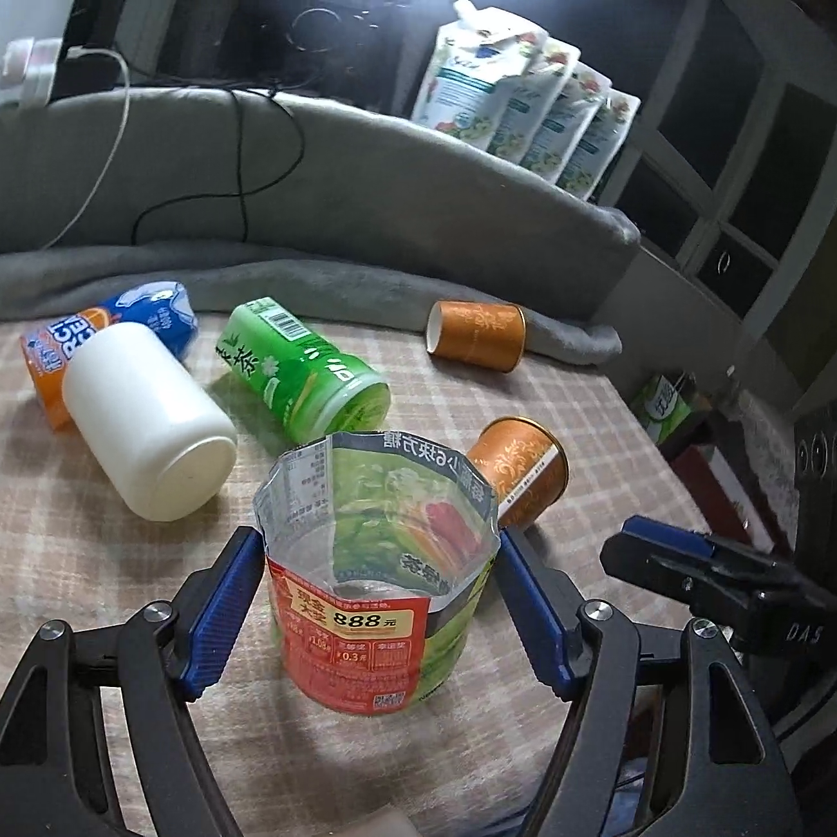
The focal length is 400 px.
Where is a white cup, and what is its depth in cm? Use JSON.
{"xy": [148, 422], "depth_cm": 15.1}
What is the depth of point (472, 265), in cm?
39.8
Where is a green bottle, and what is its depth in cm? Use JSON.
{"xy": [320, 391], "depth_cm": 21.2}
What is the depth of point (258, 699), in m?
0.143
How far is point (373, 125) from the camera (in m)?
0.267
